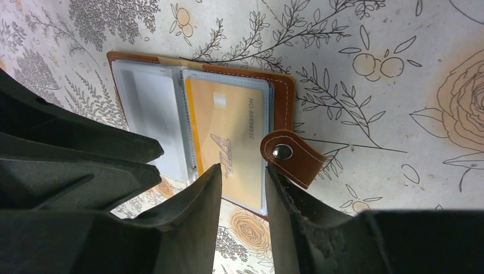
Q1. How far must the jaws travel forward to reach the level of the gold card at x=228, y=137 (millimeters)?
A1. 18 mm

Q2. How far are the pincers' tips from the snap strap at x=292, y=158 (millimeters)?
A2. 32 mm

